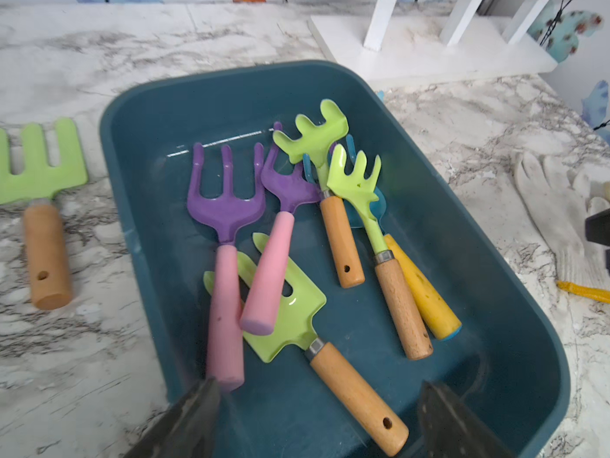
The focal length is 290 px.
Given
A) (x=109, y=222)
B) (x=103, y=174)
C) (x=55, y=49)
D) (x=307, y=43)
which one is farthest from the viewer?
(x=307, y=43)

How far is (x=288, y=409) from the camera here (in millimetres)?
216

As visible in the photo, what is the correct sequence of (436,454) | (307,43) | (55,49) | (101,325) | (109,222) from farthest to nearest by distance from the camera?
1. (307,43)
2. (55,49)
3. (109,222)
4. (101,325)
5. (436,454)

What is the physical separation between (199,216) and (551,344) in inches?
11.32

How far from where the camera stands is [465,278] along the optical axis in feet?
0.833

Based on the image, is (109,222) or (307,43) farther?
(307,43)

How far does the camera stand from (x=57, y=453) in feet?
0.618

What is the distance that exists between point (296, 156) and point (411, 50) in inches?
11.88

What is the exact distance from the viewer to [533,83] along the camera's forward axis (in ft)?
1.674

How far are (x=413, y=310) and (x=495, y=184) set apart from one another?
236mm

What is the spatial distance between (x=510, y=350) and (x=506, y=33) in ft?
1.854

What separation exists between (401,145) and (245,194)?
15.7cm

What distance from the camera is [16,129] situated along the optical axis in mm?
288

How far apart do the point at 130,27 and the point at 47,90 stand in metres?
0.134

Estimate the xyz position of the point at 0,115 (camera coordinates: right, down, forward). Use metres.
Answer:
(-0.289, -0.101, 0.291)

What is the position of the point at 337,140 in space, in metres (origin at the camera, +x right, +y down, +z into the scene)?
(0.035, -0.087, 0.305)

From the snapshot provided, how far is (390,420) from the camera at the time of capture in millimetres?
199

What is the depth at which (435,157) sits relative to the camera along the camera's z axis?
37.2 centimetres

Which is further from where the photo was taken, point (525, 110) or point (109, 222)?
point (525, 110)

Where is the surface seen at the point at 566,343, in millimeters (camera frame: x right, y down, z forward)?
(263, 107, 283)

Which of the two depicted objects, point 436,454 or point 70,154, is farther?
point 70,154

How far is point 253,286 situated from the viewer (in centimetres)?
22.4

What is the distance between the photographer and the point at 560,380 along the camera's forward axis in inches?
7.46
